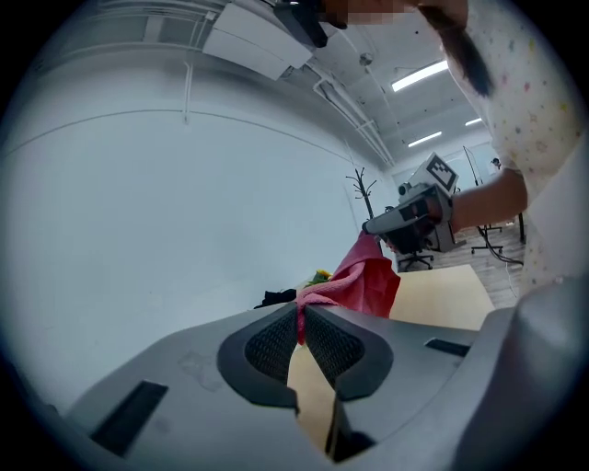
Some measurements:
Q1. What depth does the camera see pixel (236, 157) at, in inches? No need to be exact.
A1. 32

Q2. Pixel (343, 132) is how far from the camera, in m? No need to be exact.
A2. 2.50

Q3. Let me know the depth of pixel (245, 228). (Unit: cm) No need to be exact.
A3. 79

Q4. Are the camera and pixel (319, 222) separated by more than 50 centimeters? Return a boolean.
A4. true

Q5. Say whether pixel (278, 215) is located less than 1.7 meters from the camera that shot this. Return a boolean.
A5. true

